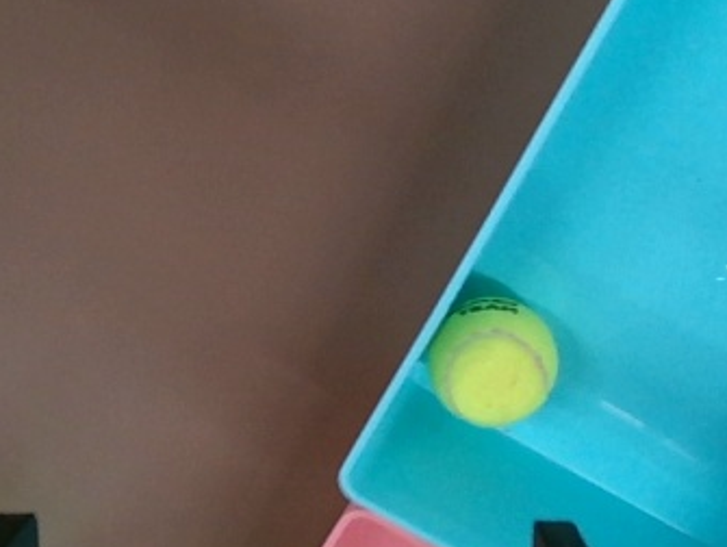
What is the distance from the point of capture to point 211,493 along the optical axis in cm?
58.9

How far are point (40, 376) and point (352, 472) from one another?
0.908ft

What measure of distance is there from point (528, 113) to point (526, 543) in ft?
0.723

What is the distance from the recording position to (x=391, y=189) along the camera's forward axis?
45.4cm

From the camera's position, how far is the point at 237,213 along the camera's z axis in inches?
19.15

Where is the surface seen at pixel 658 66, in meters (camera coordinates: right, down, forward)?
(0.138, -0.097, 0.390)

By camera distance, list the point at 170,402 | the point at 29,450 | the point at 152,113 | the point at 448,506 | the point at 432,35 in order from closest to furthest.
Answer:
the point at 432,35 < the point at 448,506 < the point at 152,113 < the point at 170,402 < the point at 29,450

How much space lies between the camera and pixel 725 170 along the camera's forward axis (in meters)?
0.403

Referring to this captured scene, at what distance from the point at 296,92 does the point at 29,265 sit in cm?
22.9

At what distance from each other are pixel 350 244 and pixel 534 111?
5.02 inches

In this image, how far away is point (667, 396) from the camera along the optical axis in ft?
1.519

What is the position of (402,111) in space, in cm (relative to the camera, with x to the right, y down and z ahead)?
(2.0, -8.4, 43.3)

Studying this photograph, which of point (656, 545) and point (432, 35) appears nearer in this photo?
point (432, 35)

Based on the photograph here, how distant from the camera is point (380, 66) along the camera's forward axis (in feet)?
1.398

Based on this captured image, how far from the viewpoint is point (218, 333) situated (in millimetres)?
527

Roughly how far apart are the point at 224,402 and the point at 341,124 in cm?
21.0

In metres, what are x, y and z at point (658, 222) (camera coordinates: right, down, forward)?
(0.148, -0.026, 0.423)

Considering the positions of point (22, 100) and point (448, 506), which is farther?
point (22, 100)

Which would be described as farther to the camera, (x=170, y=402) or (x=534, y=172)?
(x=170, y=402)

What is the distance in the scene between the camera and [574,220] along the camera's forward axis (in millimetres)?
435

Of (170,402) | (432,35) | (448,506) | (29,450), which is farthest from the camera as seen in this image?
(29,450)

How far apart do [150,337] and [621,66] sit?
33.1cm

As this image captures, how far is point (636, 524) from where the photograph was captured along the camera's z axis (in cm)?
48.7
